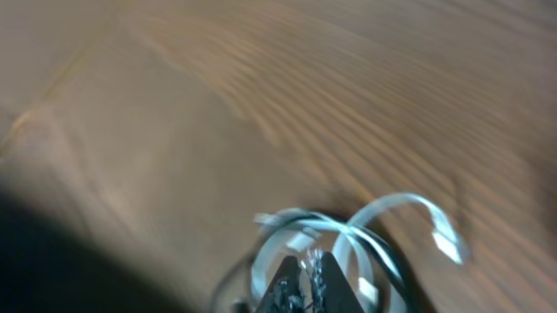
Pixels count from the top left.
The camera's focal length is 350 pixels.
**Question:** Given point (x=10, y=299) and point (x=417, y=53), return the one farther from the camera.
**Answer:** Point (x=10, y=299)

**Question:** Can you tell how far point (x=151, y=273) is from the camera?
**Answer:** About 36.0 cm

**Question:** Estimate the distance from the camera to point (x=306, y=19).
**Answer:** About 40.4 cm

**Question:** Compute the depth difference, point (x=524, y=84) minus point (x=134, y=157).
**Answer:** About -20.8 cm

